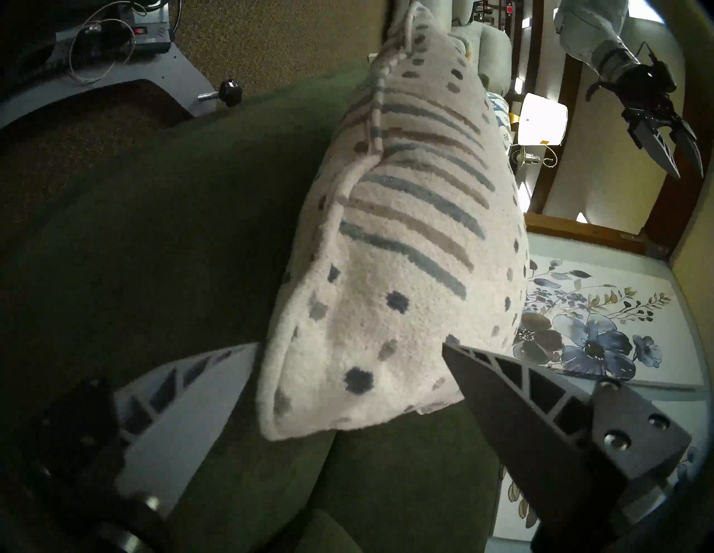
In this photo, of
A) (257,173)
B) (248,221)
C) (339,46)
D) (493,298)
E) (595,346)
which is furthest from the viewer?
(339,46)

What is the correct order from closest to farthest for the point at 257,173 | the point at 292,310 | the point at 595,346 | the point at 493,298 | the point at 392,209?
1. the point at 292,310
2. the point at 392,209
3. the point at 493,298
4. the point at 257,173
5. the point at 595,346

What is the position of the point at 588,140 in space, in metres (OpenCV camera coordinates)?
(3.284, -1.858, 3.137)

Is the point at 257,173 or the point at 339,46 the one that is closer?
the point at 257,173

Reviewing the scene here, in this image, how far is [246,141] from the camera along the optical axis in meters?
0.290

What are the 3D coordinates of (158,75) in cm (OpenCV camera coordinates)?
(-38.5, -39.6, 44.4)

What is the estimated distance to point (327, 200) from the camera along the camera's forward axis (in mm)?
166

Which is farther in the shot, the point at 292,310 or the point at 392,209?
the point at 392,209

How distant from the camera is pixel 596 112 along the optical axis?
9.244 ft

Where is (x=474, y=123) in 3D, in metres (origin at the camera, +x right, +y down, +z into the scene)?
(0.106, -0.132, 0.221)

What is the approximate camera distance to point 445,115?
20.6 centimetres

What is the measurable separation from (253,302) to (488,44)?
323.5 centimetres

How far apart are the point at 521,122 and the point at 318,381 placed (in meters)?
2.269

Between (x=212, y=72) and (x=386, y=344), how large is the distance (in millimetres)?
890

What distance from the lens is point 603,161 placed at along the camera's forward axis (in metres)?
2.696

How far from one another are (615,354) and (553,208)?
414.1 centimetres

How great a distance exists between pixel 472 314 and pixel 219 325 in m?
0.159

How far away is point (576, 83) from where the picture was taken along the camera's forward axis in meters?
3.296

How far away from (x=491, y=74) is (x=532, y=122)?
98.3 cm

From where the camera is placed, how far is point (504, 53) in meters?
2.153

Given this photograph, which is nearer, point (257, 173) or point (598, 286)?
point (257, 173)

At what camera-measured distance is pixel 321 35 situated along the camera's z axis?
110.9cm

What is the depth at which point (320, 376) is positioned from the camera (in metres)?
0.117
